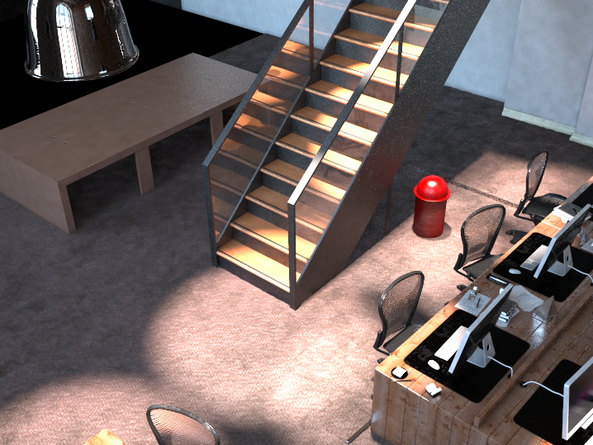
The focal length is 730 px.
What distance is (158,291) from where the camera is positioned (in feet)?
25.3

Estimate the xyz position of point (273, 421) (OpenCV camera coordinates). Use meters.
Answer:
(-0.19, 1.71, 6.24)

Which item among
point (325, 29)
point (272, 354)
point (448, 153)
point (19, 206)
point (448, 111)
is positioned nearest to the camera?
point (272, 354)

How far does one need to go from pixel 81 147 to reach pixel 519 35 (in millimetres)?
6181

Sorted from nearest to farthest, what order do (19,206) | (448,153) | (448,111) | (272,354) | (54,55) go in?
1. (54,55)
2. (272,354)
3. (19,206)
4. (448,153)
5. (448,111)

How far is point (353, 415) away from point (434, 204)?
2.87 meters

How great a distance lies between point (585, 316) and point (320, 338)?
239 centimetres

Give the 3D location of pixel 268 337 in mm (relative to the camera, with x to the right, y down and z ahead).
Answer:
(-278, 1119, 7110)

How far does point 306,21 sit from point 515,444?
4.76 m

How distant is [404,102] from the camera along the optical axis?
7674mm

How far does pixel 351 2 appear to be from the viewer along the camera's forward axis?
8.26 meters

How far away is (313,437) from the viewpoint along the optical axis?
6.09m

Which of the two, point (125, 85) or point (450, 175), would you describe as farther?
point (125, 85)

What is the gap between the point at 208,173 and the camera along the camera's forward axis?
738 centimetres

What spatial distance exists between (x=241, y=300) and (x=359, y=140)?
2.04 m

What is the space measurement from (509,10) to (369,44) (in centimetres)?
375

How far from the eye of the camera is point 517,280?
6628 mm

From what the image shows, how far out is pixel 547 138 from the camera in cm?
1042

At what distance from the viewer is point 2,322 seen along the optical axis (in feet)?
24.1

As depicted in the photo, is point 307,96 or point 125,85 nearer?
point 307,96

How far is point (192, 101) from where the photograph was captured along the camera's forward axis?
388 inches

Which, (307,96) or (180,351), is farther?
(307,96)

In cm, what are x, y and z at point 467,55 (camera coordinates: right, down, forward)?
(265, -259, 1149)
